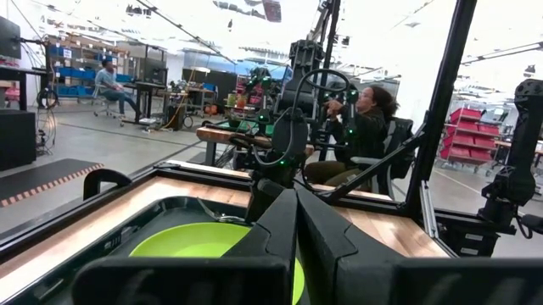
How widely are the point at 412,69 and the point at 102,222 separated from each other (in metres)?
5.076

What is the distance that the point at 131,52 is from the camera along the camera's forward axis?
554.8 centimetres

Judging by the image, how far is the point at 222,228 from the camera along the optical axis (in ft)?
1.656

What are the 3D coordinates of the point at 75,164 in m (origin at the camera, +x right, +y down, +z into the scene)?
(-2.366, 0.123, 3.257)

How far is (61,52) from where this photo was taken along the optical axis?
4935 millimetres

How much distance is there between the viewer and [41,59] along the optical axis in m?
3.918

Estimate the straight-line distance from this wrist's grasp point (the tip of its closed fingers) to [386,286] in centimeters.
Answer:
6.9

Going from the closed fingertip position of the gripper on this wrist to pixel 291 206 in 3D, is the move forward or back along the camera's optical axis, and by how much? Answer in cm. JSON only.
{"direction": "back", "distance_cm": 2.2}

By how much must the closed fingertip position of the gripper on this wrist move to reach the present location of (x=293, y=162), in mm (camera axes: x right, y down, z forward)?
(27, -5, 409)

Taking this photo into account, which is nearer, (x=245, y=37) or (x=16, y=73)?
(x=16, y=73)

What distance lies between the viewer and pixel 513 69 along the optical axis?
179.51 inches

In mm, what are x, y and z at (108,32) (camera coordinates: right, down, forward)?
(-3328, -2457, 5473)

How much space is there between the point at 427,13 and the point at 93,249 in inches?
211.66

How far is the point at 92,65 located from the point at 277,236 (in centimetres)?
660.9

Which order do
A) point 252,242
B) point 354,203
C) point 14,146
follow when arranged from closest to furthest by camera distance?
point 252,242, point 354,203, point 14,146

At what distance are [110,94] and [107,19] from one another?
57.20 inches

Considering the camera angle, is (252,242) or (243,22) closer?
(252,242)

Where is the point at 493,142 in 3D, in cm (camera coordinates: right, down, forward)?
(410.4, -22.0, 507.2)

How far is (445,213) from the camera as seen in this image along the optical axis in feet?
2.555

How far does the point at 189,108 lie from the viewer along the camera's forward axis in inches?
224.21

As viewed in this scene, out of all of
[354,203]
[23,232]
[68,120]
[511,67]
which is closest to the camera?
[23,232]

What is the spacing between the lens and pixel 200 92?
5.516m

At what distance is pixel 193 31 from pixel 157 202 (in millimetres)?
5550

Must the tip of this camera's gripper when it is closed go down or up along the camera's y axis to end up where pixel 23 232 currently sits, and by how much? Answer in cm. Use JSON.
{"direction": "down", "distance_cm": 9.9}

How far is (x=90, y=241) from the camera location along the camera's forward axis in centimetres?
44.0

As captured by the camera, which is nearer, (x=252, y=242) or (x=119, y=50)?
(x=252, y=242)

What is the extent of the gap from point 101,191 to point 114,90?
18.391 feet
